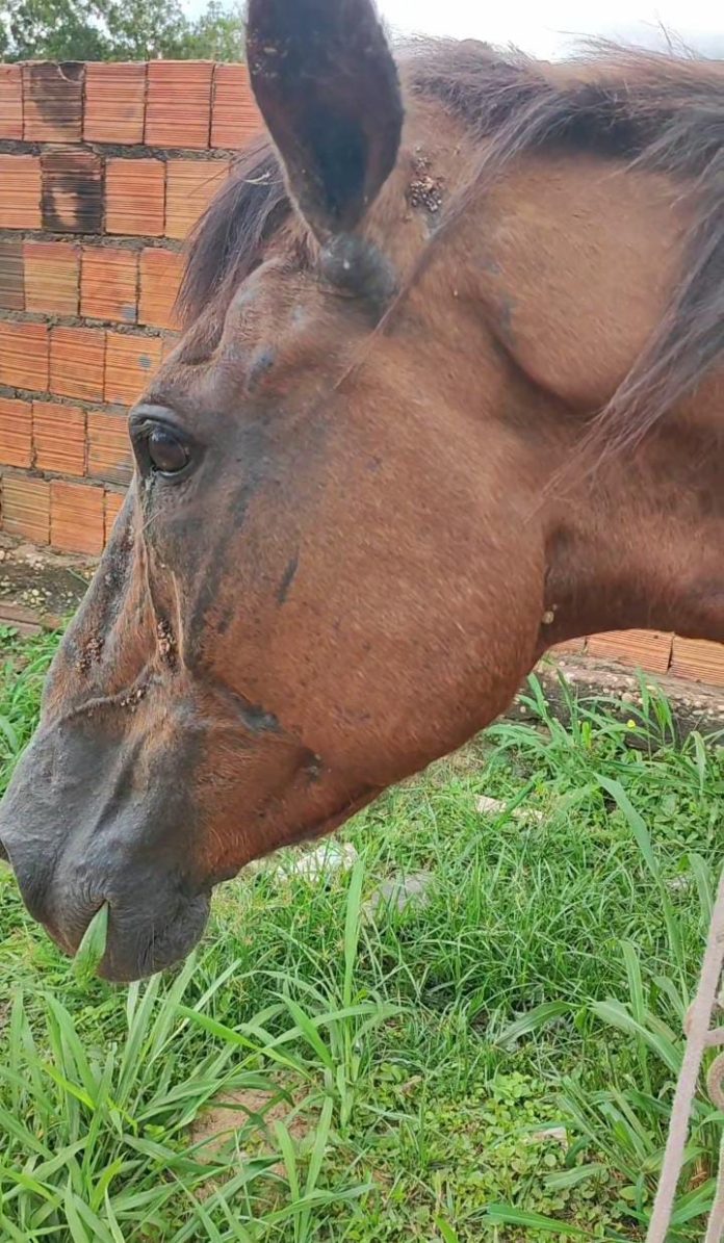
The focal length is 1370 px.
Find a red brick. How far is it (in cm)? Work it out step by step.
Location: (178, 103)
Edge pixels: (175, 146), (183, 61)
Apparent size = √((183 − 175)² + (146 − 61)²) = 85 px
Actual size ≈ 19.0 cm
Depth = focal length × actual size / apparent size = 1370 × 19.0 / 85 = 306.2 cm
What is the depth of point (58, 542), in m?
3.528
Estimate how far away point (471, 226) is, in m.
1.330
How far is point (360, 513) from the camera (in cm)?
134.3
